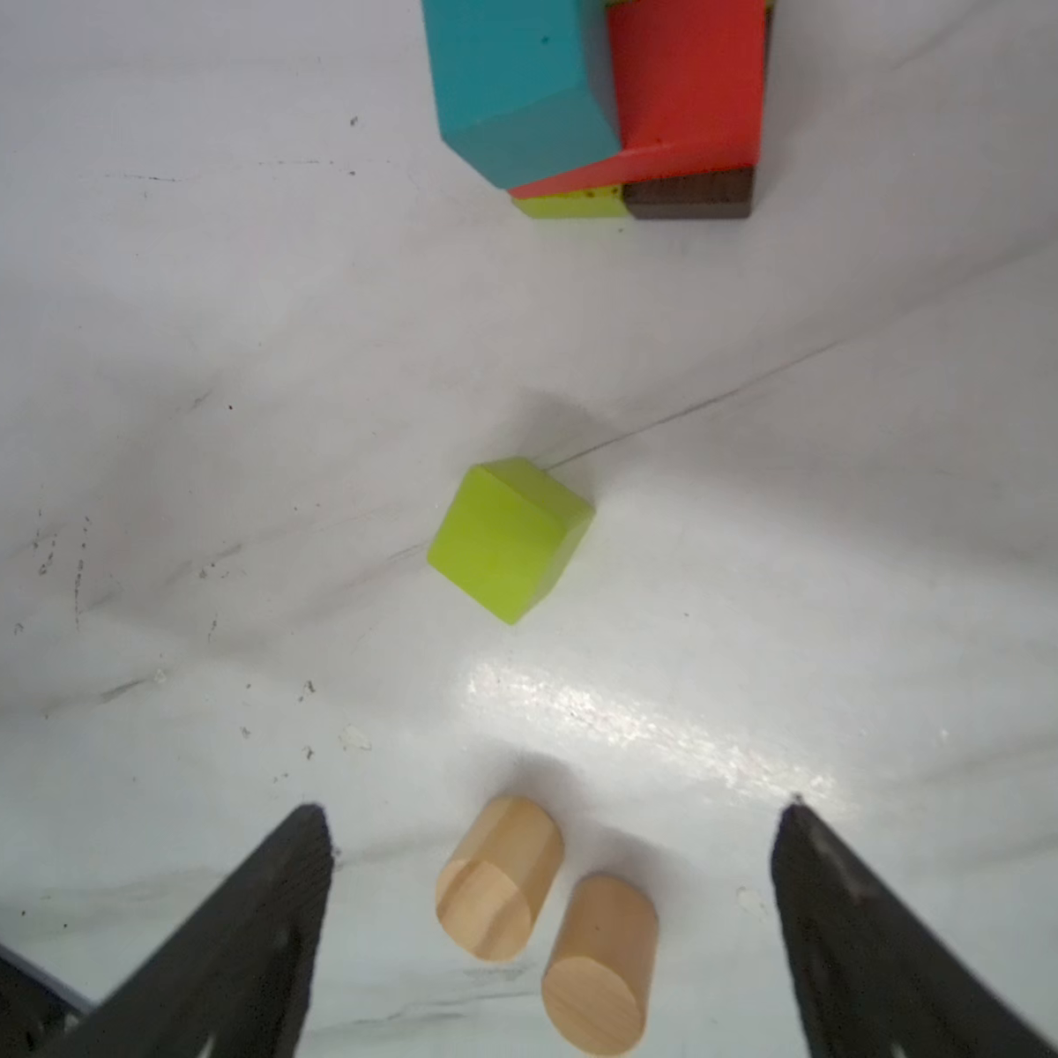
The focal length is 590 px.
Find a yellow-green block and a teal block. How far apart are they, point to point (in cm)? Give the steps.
Yellow-green block: pixel (600, 200), depth ≈ 14.8 cm
Teal block: pixel (518, 56), depth ≈ 10.4 cm
Offset in the image plane ≈ 1.8 cm
Depth offset = 14.8 − 10.4 = 4.4 cm
Straight-line distance = √(offset in the image plane² + depth offset²) = √(1.8² + 4.4²) = 4.8 cm
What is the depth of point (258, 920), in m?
0.073
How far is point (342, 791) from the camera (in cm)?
21.8
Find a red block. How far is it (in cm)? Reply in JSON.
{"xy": [683, 46], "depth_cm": 12.1}
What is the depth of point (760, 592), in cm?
16.1
